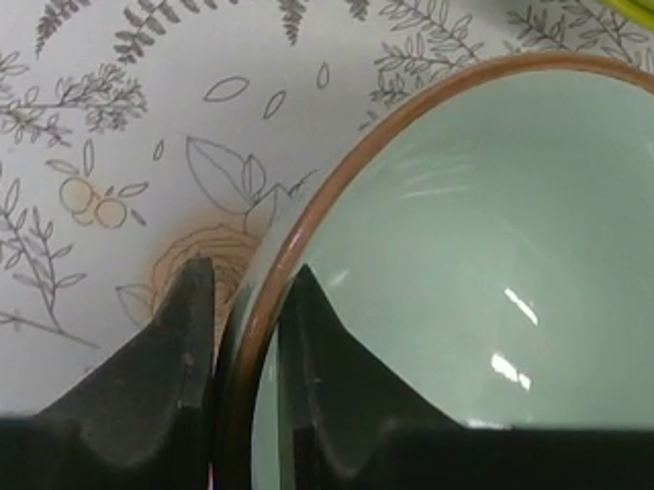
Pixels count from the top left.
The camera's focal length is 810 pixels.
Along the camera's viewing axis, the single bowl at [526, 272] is 17.7 cm out.
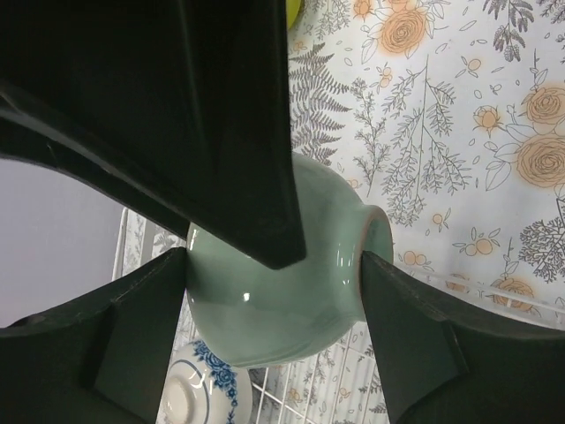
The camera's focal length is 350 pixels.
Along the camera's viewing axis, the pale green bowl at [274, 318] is 13.7 cm out.
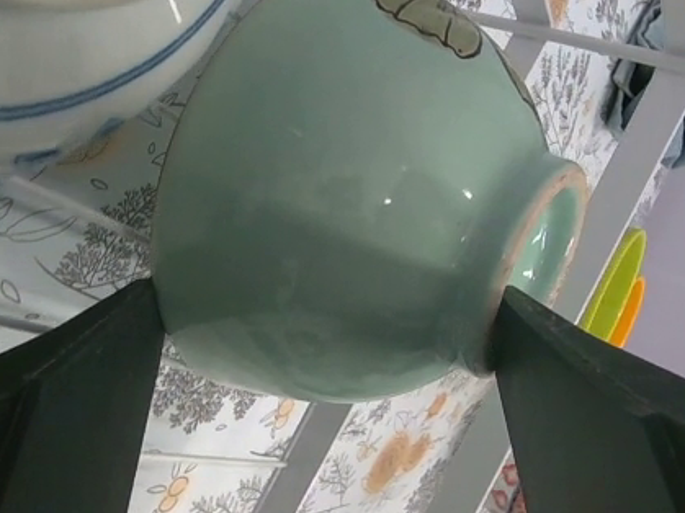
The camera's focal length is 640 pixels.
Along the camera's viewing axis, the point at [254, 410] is 28.4 cm out.
